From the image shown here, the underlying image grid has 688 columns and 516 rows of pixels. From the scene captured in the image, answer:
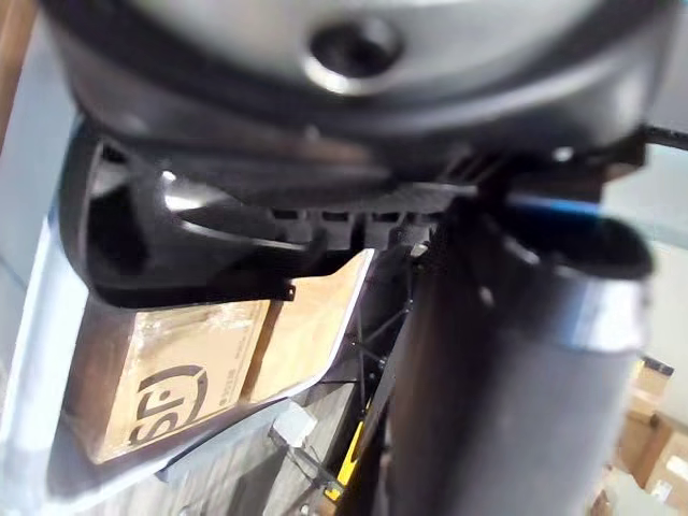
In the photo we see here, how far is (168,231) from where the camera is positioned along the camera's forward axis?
0.243 meters

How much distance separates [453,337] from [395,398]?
0.022 meters

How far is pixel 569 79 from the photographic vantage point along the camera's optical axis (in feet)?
0.138

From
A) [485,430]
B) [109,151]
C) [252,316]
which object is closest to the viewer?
[485,430]

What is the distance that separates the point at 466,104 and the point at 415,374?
52 millimetres

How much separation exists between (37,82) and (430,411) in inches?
9.72

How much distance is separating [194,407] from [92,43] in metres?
0.367

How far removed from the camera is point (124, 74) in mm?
43

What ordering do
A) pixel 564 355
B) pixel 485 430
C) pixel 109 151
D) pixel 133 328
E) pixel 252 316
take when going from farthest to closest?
pixel 252 316 → pixel 133 328 → pixel 109 151 → pixel 485 430 → pixel 564 355

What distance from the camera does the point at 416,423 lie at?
0.069 m

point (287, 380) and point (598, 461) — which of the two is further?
point (287, 380)

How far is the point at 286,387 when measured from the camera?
0.450 m

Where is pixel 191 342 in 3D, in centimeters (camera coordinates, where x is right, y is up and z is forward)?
(-15.4, -6.2, 29.6)

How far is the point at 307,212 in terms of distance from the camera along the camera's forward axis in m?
0.075

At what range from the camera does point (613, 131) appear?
0.044 metres

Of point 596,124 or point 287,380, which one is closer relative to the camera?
point 596,124

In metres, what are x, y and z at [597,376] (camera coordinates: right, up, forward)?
(0.030, -0.013, 0.040)

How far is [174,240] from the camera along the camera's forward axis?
24.9 cm

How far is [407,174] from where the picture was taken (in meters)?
0.052

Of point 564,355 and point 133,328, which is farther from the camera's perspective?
point 133,328

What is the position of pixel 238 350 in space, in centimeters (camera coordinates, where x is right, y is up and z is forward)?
(-13.0, -8.1, 34.5)

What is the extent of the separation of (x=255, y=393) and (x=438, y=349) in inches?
15.36

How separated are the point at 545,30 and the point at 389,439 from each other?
0.245 ft
